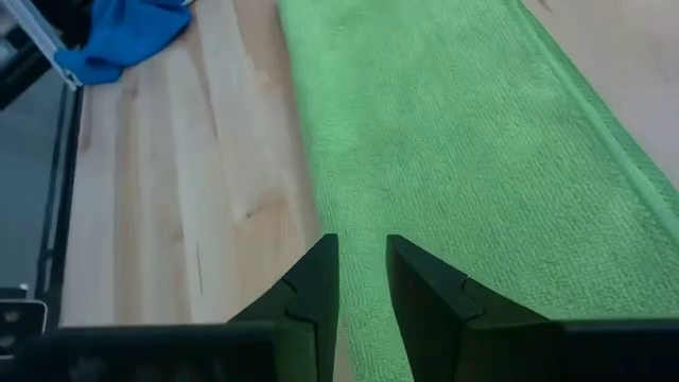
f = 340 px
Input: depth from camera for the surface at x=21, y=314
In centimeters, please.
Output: around 26.4 cm
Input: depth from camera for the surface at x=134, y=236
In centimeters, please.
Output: around 28.2 cm
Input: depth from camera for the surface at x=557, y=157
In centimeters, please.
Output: around 16.2 cm
